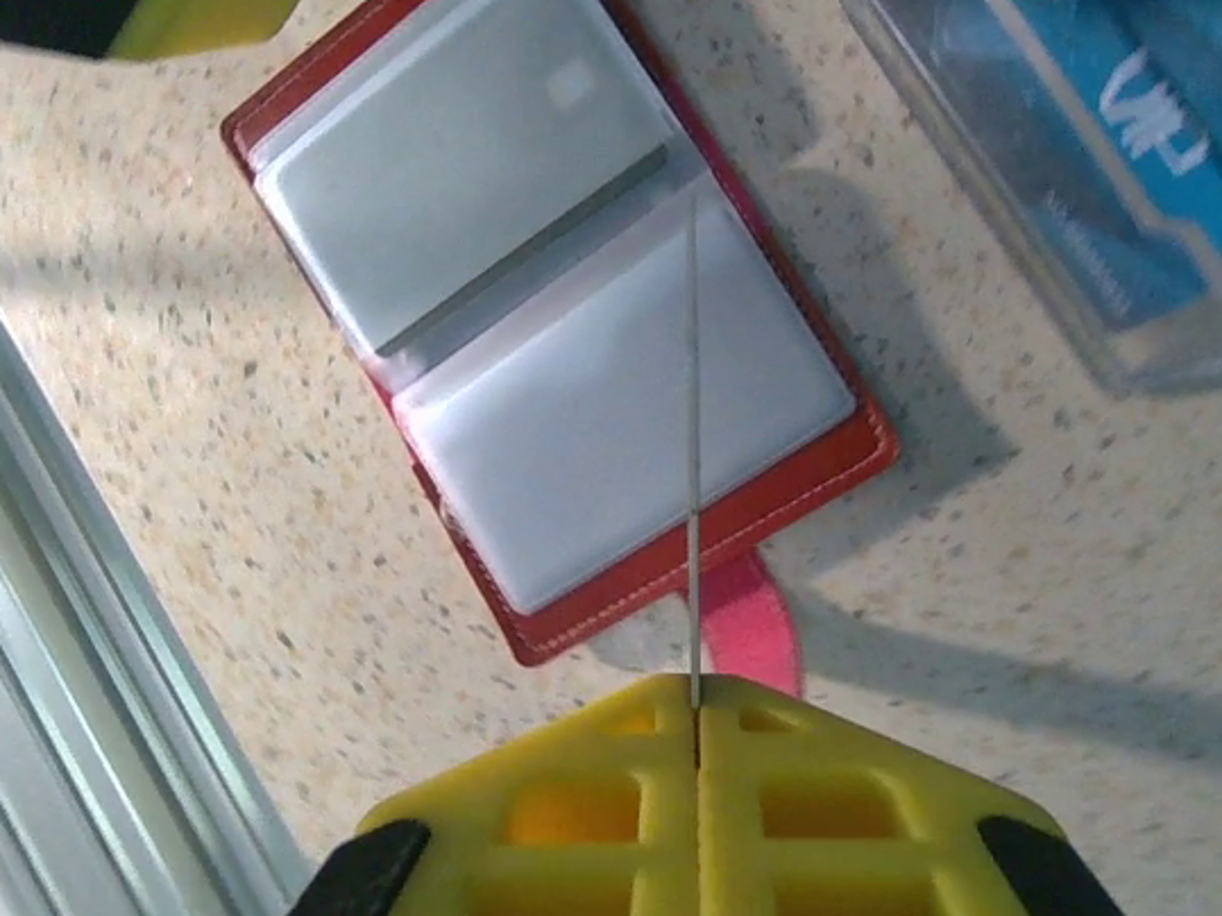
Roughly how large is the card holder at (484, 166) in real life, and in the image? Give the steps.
True size ≈ 15.6 cm
Opposite edges: (371, 1), (718, 565)
Size in pixels = √((718 - 371)² + (565 - 1)²) = 662 px
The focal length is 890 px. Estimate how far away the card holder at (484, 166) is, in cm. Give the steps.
Distance = focal length · true size / size in pixels = 890 · 15.6 / 662 = 21.0 cm
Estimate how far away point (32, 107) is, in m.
0.24
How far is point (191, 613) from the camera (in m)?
0.24
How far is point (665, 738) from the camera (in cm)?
7.5
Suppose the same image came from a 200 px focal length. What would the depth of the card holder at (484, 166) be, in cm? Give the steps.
Distance = focal length · true size / size in pixels = 200 · 15.6 / 662 = 4.7 cm
